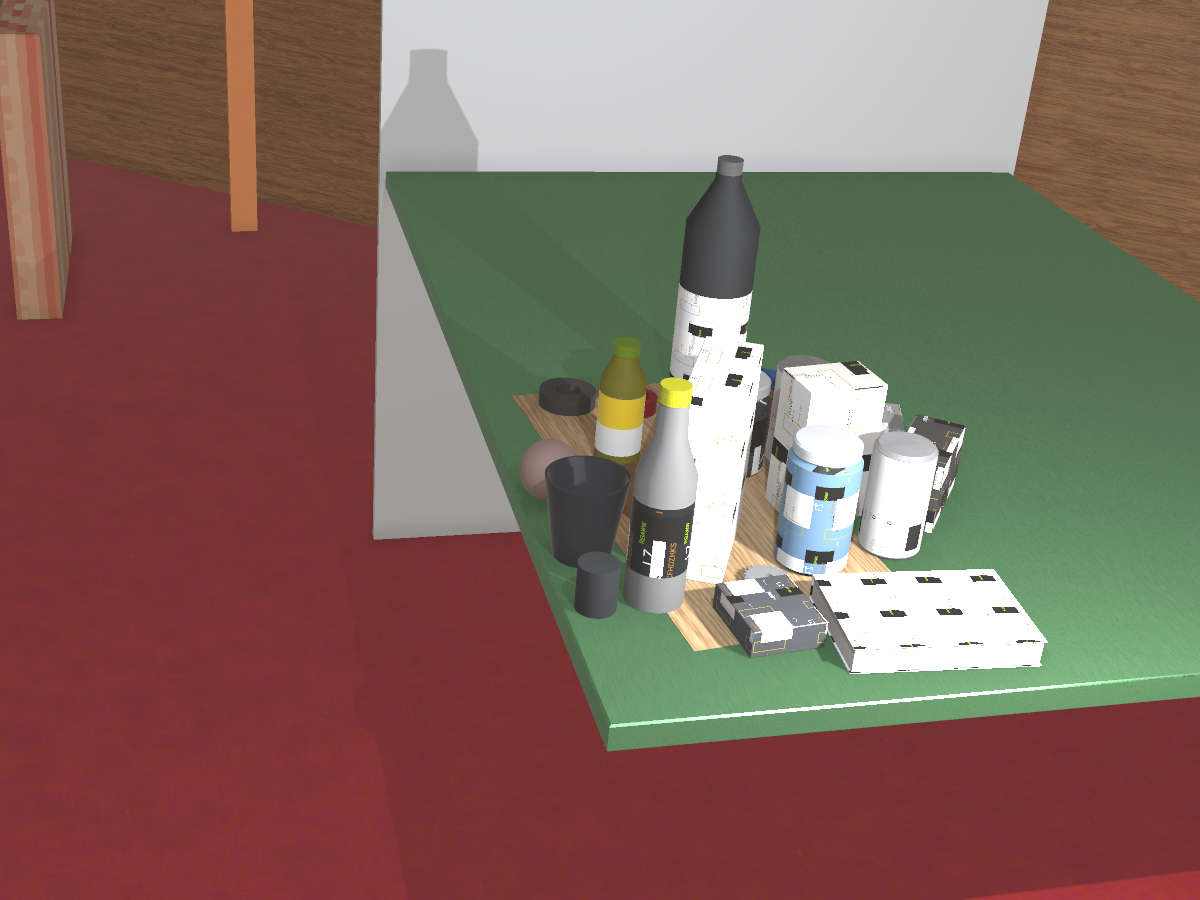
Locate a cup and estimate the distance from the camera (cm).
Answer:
(581, 513), 157.2 cm

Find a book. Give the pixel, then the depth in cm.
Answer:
(925,621), 152.1 cm

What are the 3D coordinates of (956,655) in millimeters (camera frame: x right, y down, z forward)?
(334, 192, 1496)

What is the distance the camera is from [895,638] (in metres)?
1.491

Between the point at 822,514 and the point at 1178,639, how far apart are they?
372 millimetres

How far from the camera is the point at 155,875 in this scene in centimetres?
219.3

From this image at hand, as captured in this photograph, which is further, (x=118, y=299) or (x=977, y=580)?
(x=118, y=299)

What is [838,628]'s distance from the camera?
59.71 inches

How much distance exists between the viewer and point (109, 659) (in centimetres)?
262.6

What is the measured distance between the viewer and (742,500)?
67.65 inches

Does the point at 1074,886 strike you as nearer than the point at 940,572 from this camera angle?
No

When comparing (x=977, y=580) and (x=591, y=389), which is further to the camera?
(x=591, y=389)

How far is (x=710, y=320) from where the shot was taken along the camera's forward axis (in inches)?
74.37

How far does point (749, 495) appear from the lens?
177.7 centimetres

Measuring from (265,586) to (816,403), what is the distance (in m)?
1.483

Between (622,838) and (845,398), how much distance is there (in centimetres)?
93.7

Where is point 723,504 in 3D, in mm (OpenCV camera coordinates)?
(121, 53, 1562)

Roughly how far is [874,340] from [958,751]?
30.27 inches

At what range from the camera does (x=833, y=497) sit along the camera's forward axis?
1583 millimetres
